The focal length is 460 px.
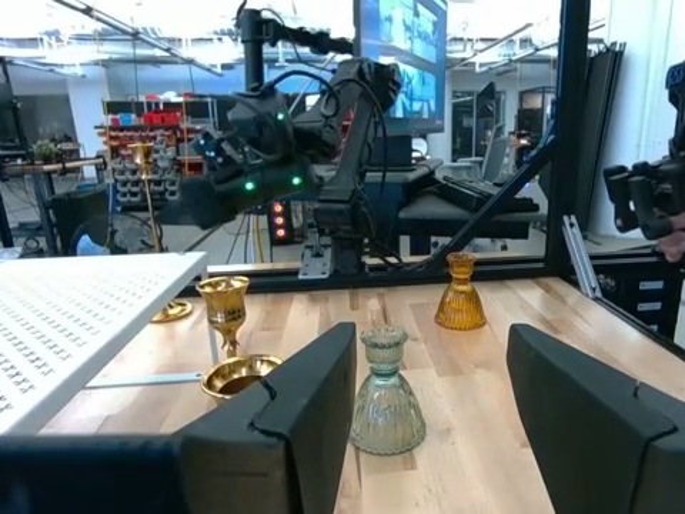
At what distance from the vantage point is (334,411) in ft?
0.27

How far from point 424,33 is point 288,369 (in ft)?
4.35

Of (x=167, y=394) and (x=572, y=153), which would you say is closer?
(x=167, y=394)

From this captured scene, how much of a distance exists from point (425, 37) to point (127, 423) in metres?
1.17

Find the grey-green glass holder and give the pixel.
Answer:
(387, 393)

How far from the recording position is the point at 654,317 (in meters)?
0.89

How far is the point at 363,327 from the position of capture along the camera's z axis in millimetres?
618

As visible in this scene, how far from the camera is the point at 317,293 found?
747 mm

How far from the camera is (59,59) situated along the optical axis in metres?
3.76

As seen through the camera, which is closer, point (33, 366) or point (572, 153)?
point (33, 366)

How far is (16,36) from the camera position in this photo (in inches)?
146.25

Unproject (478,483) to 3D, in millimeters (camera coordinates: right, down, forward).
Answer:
(106, 177, 348)

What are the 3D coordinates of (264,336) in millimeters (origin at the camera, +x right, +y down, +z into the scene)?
(-97, 101, 603)

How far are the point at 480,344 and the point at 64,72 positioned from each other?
4289 millimetres

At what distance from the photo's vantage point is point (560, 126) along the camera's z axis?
0.72 meters

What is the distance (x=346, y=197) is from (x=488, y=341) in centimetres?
29.1

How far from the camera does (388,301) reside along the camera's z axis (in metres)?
0.69

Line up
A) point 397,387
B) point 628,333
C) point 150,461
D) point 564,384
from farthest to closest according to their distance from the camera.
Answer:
point 628,333 > point 397,387 > point 564,384 > point 150,461
